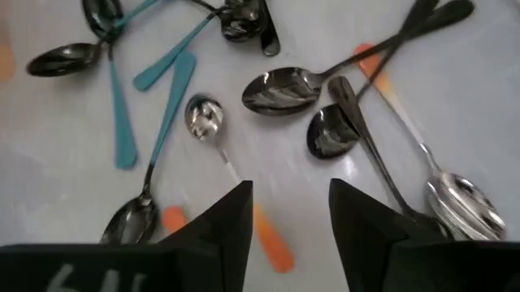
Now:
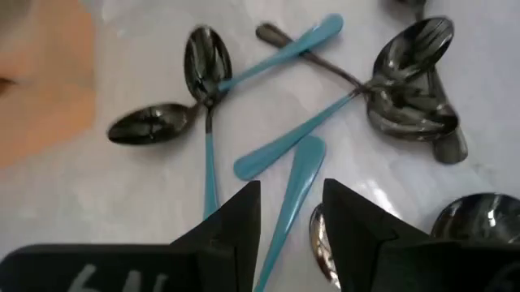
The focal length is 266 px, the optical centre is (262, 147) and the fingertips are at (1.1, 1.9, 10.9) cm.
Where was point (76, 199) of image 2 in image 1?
[11, 135]
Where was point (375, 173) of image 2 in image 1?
[227, 69]
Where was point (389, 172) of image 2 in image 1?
[236, 68]
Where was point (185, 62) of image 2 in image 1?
[84, 6]
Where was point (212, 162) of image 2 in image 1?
[117, 83]
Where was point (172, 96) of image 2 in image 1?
[80, 39]
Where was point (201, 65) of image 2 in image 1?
[95, 8]
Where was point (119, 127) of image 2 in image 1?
[36, 64]
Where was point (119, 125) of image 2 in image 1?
[36, 62]
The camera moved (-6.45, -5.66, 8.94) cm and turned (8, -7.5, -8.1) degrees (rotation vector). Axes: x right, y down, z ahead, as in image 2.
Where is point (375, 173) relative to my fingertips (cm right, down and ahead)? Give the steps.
Match in image 1: (227, 69)
Lens distortion: small
With the camera's turn undone = (227, 69) rotated by (-8, 7.5, 8.1) degrees = (271, 107)
Shift in x = 271 − 375 = -104 px
Pixels from centre = 271 − 262 = 9 px
Depth = (focal length × move right − pixels from centre × move ahead) / shift = (266 × (-6.45) − 9 × 8.94) / (-104) = (-1715.7 − 80.46) / (-104) = -1796.16 / (-104) = 17.3 cm
Right of the camera = (x − centre x) × depth / focal length = (375 − 262) × 17.3 / 266 = 7.3 cm
Down from the camera = (y − centre y) × depth / focal length = (173 − 147) × 17.3 / 266 = 1.7 cm
From the fingertips = (right, down, depth) − fingertips = (7.3, 1.7, 17.3) − (1.1, 1.9, 10.9) = (6.2, -0.2, 6.4) cm
Is that point where the fingertips would close? no
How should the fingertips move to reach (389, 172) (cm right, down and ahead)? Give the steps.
Match in image 1: (236, 68)
Lens distortion: small
With the camera's turn undone = (236, 68) rotated by (-8, 7.5, 8.1) degrees = (280, 107)
Shift in x = 280 − 389 = -109 px
Pixels from centre = 280 − 262 = 18 px
Depth = (focal length × move right − pixels from centre × move ahead) / shift = (266 × (-6.45) − 18 × 8.94) / (-109) = (-1715.7 − 160.92) / (-109) = -1876.62 / (-109) = 17.2 cm
Right of the camera = (x − centre x) × depth / focal length = (389 − 262) × 17.2 / 266 = 8.2 cm
Down from the camera = (y − centre y) × depth / focal length = (172 − 147) × 17.2 / 266 = 1.6 cm
From the fingertips = (right, down, depth) − fingertips = (8.2, 1.6, 17.2) − (1.1, 1.9, 10.9) = (7.1, -0.3, 6.3) cm
Is that point where the fingertips would close? no
